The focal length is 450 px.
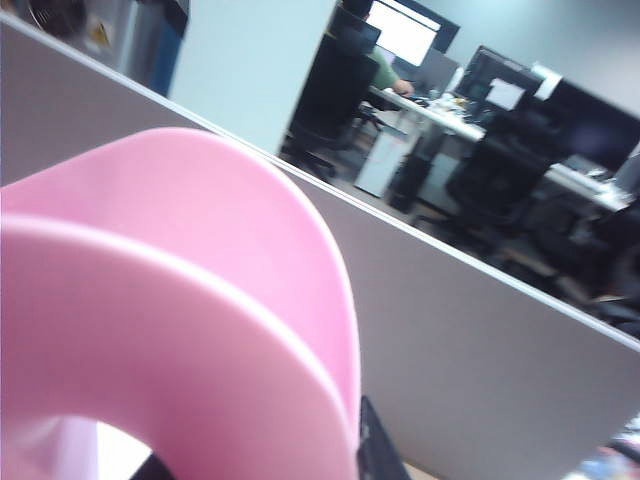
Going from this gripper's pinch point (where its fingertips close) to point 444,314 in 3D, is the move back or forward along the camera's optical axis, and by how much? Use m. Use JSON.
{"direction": "forward", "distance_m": 0.458}

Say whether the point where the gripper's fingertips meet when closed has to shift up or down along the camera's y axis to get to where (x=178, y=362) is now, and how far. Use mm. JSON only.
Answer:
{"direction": "up", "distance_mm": 17}

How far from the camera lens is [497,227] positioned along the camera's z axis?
305.2cm

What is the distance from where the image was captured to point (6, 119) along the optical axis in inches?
22.12

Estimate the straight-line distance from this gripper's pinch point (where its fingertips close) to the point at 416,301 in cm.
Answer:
47.5

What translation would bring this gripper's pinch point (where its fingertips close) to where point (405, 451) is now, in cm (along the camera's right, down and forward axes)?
(13.0, 28.6, 59.8)

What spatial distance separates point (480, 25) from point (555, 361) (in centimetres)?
442.9

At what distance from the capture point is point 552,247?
3.04 metres

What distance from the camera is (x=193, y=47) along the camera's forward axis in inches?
74.69

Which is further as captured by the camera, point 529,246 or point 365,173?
point 365,173

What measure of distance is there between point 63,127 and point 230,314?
0.58 metres

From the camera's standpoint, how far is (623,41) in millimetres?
4119

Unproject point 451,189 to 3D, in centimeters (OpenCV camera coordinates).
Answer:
(84.9, -33.1, 307.4)

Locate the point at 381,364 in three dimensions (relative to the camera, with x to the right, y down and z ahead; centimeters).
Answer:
(7.5, 17.0, 61.4)

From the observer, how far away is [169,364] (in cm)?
7.3

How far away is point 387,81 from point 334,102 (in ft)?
1.43

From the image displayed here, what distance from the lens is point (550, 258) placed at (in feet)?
10.07

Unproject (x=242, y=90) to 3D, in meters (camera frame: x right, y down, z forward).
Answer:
(-0.386, -0.686, 2.113)

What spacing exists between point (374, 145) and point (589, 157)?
150.9cm

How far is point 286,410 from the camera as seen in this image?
0.07 meters

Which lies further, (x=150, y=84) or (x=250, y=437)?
(x=150, y=84)

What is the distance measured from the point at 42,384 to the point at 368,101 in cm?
344.3

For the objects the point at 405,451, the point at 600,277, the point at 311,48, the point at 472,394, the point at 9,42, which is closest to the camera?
the point at 9,42

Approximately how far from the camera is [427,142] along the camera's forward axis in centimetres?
332.5

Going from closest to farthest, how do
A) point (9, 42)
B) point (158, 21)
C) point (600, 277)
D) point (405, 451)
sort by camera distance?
point (9, 42) < point (405, 451) < point (158, 21) < point (600, 277)

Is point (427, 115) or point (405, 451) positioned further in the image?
point (427, 115)

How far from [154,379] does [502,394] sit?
1.997ft
